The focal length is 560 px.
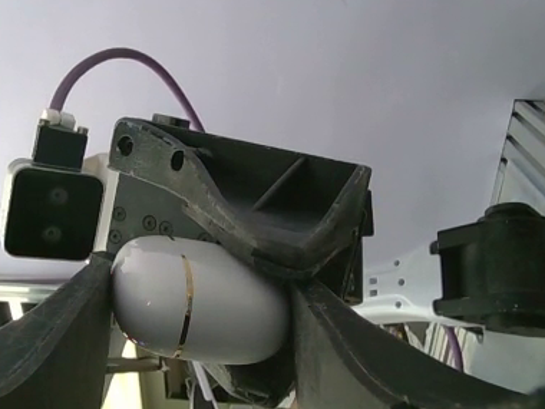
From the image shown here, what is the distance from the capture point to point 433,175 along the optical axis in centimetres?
74.6

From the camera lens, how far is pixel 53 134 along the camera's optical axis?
243 mm

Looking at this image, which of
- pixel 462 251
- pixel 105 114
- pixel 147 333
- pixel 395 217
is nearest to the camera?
pixel 147 333

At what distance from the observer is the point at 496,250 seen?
0.409 meters

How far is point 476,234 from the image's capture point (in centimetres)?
42.2

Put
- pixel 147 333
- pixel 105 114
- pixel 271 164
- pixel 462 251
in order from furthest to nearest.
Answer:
pixel 105 114 > pixel 462 251 > pixel 271 164 > pixel 147 333

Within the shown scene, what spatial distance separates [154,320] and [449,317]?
13.77 inches

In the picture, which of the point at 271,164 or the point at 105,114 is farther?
the point at 105,114

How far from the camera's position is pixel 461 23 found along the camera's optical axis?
65.6 centimetres

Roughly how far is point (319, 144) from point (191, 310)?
61.2 centimetres

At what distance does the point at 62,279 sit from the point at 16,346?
2.587 feet

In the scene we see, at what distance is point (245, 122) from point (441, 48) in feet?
0.794

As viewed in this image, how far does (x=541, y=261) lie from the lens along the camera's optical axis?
40.1 cm

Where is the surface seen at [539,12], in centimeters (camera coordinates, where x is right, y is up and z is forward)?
(29.1, 21.0, 64.9)

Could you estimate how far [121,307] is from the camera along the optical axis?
12.8 centimetres

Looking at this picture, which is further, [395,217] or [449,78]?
[395,217]

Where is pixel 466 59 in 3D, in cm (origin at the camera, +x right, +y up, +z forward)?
(22.2, 16.7, 67.5)

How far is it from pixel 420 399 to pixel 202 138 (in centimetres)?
16.3

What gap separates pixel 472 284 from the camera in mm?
416

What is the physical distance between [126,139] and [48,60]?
52.1cm

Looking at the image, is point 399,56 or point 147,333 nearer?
point 147,333

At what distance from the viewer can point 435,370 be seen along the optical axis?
0.265ft

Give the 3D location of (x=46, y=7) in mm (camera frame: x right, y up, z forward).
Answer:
(-267, 233, 640)
